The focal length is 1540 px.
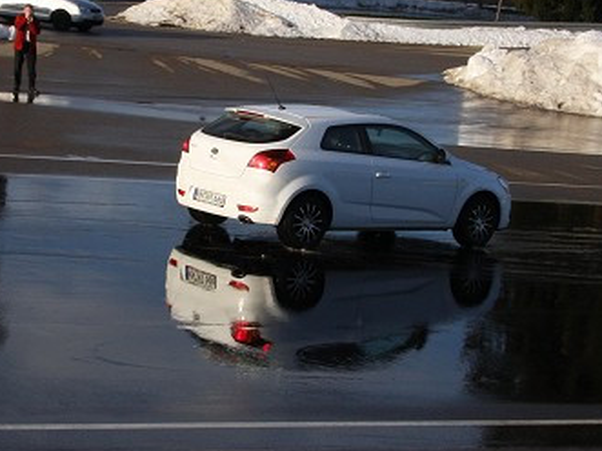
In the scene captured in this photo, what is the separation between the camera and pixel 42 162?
68.9 ft

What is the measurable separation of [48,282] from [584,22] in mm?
54392

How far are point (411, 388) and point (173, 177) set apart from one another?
10007mm

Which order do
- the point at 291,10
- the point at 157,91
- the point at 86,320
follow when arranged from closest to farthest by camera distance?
1. the point at 86,320
2. the point at 157,91
3. the point at 291,10

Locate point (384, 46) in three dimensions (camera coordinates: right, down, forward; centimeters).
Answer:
(291, -625, 5378)

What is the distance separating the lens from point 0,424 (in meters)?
9.21

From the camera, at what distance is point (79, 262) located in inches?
570

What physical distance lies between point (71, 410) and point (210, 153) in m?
6.78

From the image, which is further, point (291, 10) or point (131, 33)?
point (291, 10)

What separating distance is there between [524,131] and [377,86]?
7.30 meters

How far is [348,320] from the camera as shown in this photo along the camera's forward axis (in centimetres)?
1328

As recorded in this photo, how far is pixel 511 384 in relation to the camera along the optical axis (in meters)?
11.7

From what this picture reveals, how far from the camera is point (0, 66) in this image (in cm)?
3415

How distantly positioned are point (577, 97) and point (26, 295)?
85.0 feet

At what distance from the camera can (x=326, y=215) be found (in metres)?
16.2

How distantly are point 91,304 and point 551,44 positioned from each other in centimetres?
2826

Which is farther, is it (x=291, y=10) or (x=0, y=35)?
(x=291, y=10)

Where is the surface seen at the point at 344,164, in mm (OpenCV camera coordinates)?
(459, -646, 16345)

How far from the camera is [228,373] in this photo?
11044 millimetres

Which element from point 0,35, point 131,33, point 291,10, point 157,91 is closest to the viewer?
point 157,91

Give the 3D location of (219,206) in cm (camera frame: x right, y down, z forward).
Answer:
(-86, -20, 1607)

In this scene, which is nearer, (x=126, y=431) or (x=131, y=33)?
(x=126, y=431)

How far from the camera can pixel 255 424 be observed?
9.80 meters
